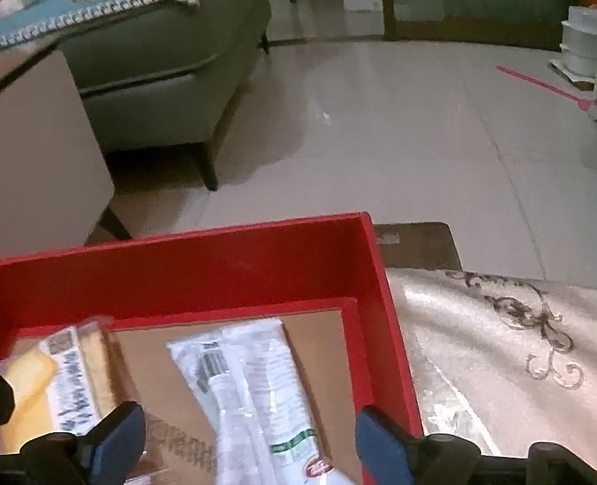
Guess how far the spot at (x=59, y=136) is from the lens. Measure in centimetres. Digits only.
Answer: 61.3
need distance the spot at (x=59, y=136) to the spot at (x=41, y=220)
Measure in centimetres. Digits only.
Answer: 12.6
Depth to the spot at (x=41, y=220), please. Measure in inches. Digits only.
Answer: 22.7
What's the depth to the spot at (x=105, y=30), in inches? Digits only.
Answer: 26.7
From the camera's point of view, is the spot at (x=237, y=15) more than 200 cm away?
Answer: no
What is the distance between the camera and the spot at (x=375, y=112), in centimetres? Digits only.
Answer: 114.6
